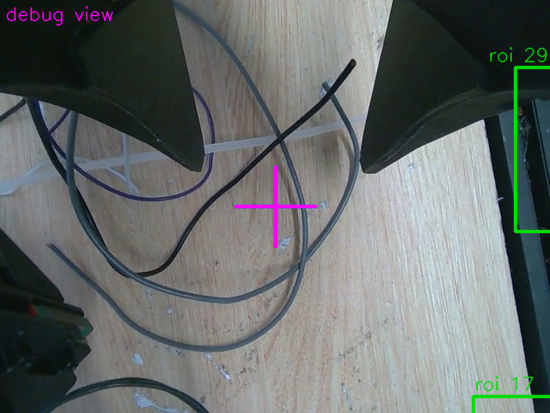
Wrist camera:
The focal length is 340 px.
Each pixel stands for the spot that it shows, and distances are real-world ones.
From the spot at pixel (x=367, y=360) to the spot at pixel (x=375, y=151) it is 11.6 centimeters.
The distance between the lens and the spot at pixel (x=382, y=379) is 17.9 centimeters.
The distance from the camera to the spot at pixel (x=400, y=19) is 10.6 centimeters.
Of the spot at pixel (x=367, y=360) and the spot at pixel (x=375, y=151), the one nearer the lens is the spot at pixel (x=375, y=151).
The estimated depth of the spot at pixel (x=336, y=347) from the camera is 18.2 centimeters.
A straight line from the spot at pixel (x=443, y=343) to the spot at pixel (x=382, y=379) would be 3.7 centimeters long.
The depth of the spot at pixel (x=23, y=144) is 20.0 centimeters.
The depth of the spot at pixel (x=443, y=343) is 17.7 centimeters.
